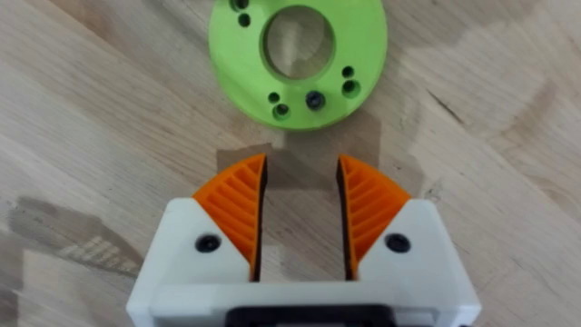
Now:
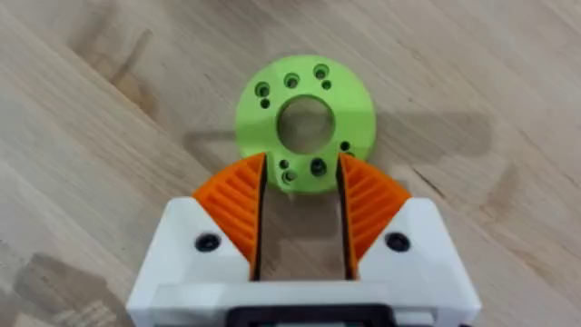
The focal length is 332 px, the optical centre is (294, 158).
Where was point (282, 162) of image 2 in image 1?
[272, 95]
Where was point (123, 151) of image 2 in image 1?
[83, 84]
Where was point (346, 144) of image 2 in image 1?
[349, 70]
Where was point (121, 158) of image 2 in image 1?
[82, 93]
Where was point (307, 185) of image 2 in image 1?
[302, 122]
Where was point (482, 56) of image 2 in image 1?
out of view
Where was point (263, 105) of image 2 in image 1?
[243, 23]
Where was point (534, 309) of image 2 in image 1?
[539, 231]
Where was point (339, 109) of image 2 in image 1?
[340, 25]
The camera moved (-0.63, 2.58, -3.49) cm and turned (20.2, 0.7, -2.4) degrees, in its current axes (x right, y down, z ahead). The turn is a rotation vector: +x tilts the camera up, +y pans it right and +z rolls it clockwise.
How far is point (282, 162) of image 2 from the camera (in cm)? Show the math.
Match in image 1: (272, 95)
Lens distortion: small
With the camera's turn undone = (272, 95) rotated by (-20.2, -0.7, 2.4) degrees = (268, 212)
Parallax in y = 212 - 162 = 50 px
Pixels from centre = 212 - 158 = 54 px
Depth = (focal length * move down - pixels from centre * move ahead) / parallax = (332 * 2.58 - 54 * (-3.49)) / 50 = (856.56 - (-188.46)) / 50 = 1045.02 / 50 = 20.9 cm
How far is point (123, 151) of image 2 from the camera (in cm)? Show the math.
Match in image 1: (83, 84)
Lens distortion: small
With the camera's turn undone = (83, 84) rotated by (-20.2, -0.7, 2.4) degrees = (82, 194)
Parallax in y = 194 - 151 = 43 px
Pixels from centre = 194 - 158 = 36 px
Depth = (focal length * move down - pixels from centre * move ahead) / parallax = (332 * 2.58 - 36 * (-3.49)) / 43 = (856.56 - (-125.64)) / 43 = 982.2 / 43 = 22.8 cm
